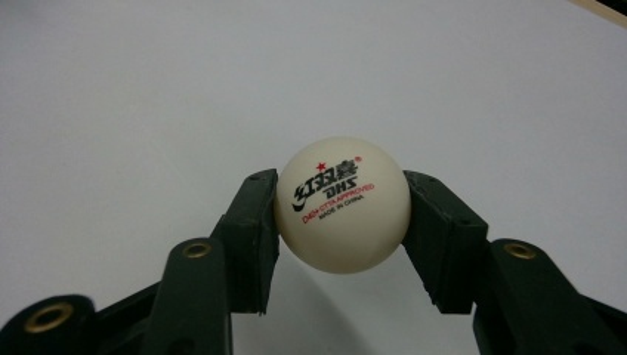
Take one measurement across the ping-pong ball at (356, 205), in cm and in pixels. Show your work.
Physical size ≈ 3.2 cm
Endpoints: (275, 205), (410, 205)
Size in the image = 410 − 275 = 135 px
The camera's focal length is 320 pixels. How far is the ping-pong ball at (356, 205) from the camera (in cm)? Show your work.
Distance from the camera = focal length × physical size / size in the image = 320 × 3.2 / 135 = 7.6 cm
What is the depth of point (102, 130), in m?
0.171
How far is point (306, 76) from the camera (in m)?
0.211
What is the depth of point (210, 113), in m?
0.186
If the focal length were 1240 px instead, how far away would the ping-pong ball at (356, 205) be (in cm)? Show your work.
Distance from the camera = focal length × physical size / size in the image = 1240 × 3.2 / 135 = 29.4 cm
